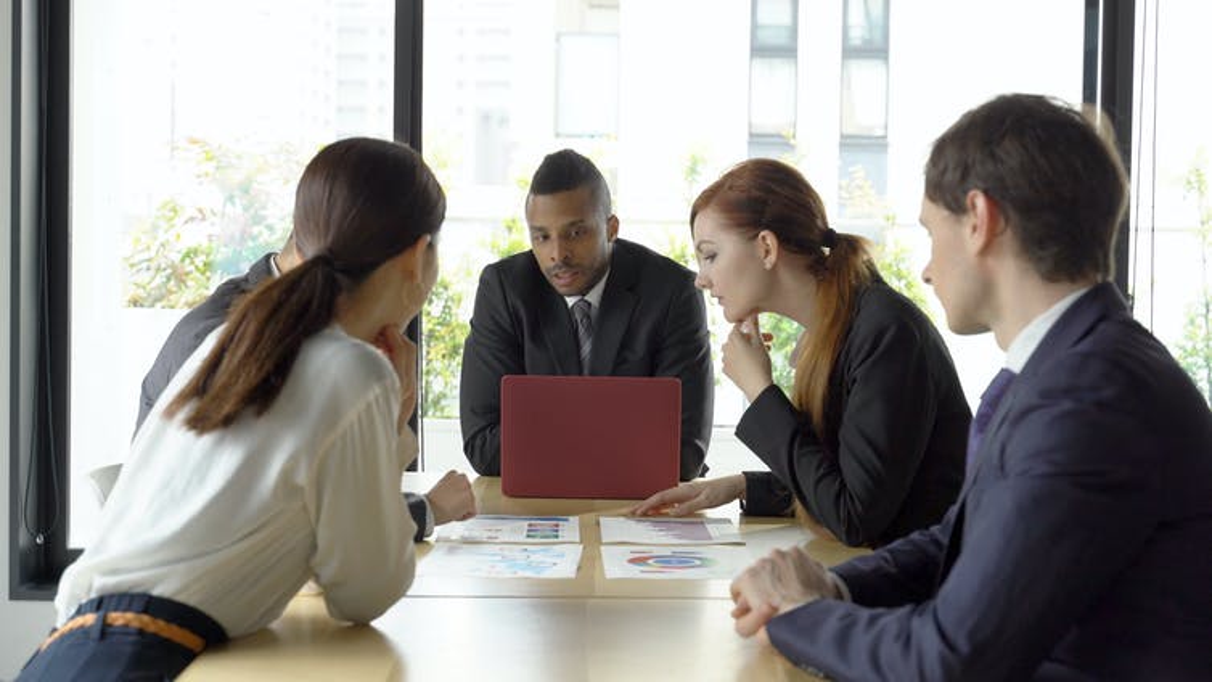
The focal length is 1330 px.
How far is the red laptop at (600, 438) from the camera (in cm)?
269.5
